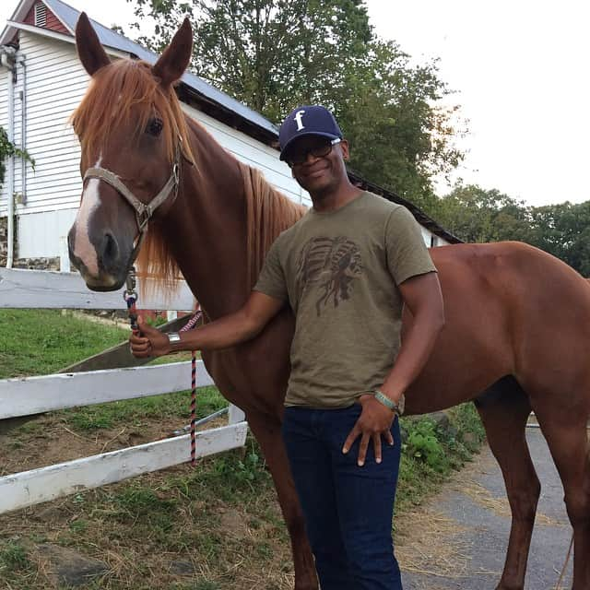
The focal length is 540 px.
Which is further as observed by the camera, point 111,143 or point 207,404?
point 207,404

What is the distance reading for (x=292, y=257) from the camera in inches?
70.3

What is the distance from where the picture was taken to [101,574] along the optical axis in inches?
101

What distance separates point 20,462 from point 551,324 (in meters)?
3.18

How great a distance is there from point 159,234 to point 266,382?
0.72m

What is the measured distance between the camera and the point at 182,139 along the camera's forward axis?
187 centimetres

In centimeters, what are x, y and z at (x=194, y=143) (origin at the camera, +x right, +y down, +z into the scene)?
(-39, -58, 208)

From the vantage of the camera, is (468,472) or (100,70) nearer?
(100,70)

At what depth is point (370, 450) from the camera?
5.05 feet

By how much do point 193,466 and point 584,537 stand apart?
7.87ft

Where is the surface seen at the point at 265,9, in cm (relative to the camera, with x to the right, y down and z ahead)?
(-124, -1214, 2302)

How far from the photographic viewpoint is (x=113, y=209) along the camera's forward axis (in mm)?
1580

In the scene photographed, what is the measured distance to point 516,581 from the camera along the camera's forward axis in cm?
293

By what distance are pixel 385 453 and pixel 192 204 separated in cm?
114

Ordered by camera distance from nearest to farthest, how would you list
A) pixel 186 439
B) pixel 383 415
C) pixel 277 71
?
pixel 383 415 → pixel 186 439 → pixel 277 71

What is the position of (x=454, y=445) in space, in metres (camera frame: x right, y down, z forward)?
(1.67, 1.59, 5.70)

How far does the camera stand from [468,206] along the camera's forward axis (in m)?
41.2

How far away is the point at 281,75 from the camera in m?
22.9

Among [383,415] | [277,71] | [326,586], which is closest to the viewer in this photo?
[383,415]

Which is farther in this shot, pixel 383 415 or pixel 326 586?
pixel 326 586

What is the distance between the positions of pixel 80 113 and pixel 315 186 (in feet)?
2.61

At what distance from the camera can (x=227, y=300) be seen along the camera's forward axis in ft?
7.04

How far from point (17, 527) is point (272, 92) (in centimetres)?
2221
